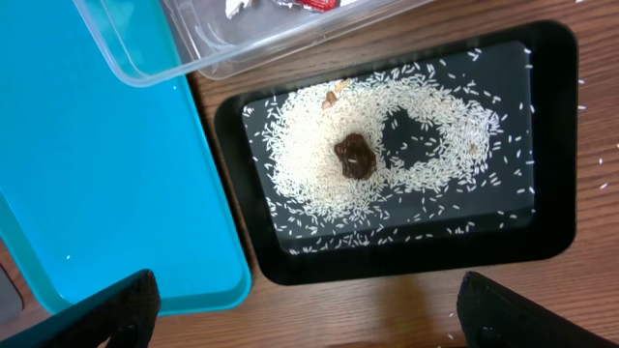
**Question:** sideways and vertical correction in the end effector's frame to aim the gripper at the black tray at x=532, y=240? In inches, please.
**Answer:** 8.1 in to the right and 4.1 in down.

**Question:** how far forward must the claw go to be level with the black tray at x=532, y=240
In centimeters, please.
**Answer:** About 16.3 cm.

